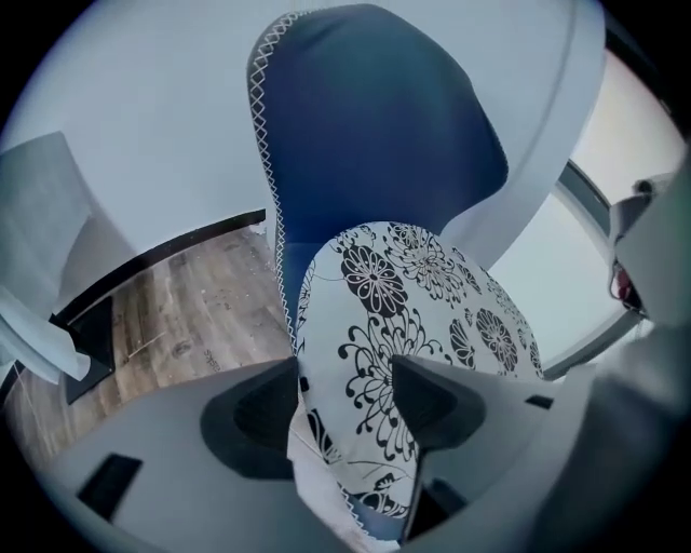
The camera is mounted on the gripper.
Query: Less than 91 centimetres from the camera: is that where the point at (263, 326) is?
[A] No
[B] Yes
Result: B
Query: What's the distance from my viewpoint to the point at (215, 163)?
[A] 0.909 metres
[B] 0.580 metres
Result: B
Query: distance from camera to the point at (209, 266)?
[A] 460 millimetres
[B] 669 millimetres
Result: B
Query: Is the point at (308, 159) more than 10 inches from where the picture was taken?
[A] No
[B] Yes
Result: A
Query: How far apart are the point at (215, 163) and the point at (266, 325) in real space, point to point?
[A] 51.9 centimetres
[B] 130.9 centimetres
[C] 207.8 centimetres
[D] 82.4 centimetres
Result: D
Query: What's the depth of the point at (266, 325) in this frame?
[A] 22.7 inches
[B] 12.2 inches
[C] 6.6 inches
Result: A
